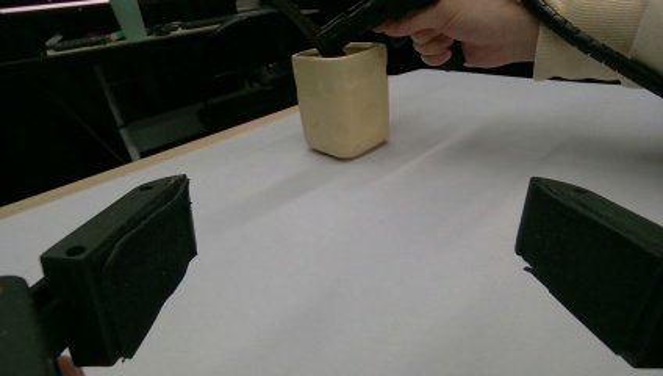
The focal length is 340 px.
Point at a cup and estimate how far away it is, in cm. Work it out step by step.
Location: (341, 82)
Edges: (339, 56), (345, 158)
Size in pixels = √((345 − 339)² + (158 − 56)²) = 102 px
Physical size ≈ 10.6 cm
Distance = focal length × physical size / size in pixels = 340 × 10.6 / 102 = 35.3 cm
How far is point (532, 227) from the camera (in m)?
0.085
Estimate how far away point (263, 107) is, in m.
1.500
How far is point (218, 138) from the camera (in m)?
0.494
